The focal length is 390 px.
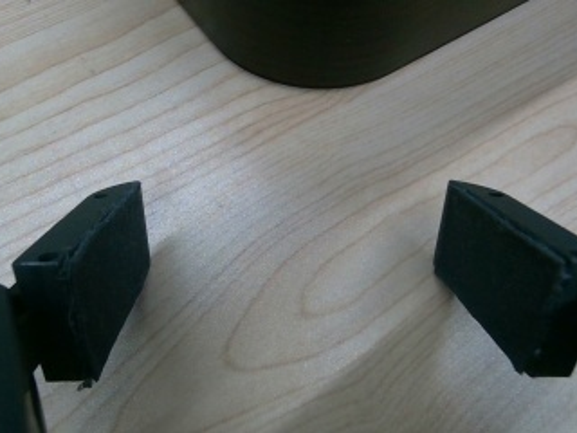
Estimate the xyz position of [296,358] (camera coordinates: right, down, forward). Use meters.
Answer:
(0.002, 0.033, 0.092)

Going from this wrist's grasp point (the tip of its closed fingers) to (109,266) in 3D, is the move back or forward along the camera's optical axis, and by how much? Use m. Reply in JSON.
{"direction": "back", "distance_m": 0.037}

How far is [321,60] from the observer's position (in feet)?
0.374

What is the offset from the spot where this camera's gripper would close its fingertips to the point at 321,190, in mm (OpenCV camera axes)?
(11, -3, 3)

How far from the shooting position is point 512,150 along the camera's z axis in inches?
4.76

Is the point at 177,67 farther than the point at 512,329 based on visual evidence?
Yes

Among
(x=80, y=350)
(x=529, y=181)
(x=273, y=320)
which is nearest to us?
(x=80, y=350)

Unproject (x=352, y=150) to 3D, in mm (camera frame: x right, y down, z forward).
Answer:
(19, -19, 117)

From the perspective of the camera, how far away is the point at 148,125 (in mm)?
117

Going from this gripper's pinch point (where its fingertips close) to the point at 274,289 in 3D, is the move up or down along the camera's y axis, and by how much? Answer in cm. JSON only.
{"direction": "down", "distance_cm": 2.3}

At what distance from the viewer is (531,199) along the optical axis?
11.4cm

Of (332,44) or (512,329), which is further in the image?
(332,44)

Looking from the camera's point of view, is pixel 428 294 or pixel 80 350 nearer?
pixel 80 350

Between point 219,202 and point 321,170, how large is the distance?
31mm

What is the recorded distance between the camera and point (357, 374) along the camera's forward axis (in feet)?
0.300

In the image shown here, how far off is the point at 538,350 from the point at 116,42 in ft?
0.474

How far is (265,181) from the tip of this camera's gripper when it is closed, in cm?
0.8

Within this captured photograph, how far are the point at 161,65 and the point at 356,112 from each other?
65 mm

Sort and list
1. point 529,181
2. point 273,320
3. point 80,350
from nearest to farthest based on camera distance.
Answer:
point 80,350, point 273,320, point 529,181

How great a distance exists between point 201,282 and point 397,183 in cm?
6.1

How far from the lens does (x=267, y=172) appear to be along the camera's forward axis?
112 millimetres

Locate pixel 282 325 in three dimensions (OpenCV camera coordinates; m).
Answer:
(-0.002, 0.026, 0.095)

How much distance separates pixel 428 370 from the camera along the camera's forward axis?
0.093 meters

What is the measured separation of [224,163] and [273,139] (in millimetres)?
16

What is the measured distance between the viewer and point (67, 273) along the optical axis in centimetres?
5.8

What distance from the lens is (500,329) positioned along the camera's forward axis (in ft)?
0.248

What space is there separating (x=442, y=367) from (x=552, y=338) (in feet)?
0.107
